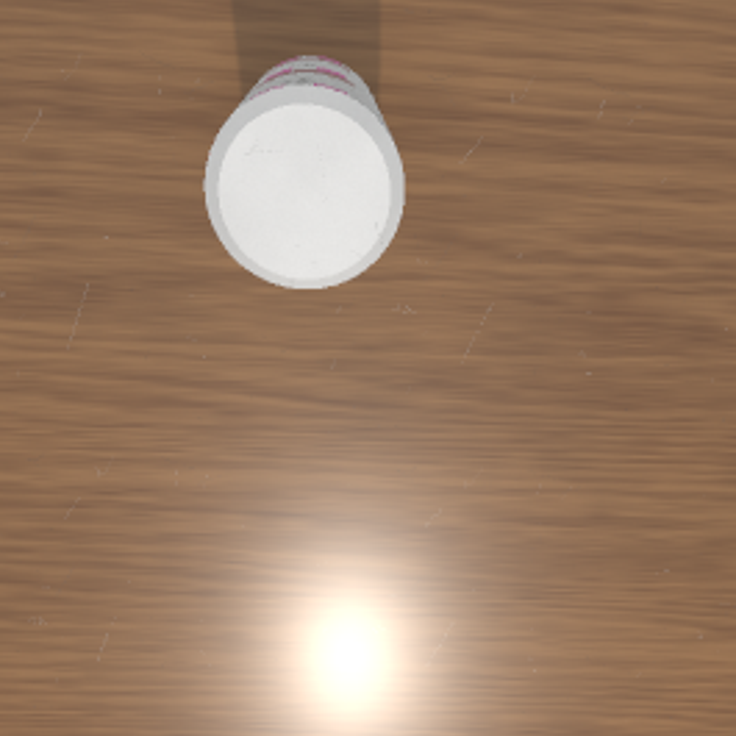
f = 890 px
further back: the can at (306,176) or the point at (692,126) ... point at (692,126)
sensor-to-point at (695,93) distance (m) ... 0.36
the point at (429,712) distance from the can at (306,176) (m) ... 0.34
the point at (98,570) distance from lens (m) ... 0.43
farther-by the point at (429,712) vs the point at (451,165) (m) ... 0.11
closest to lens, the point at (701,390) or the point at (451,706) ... point at (701,390)
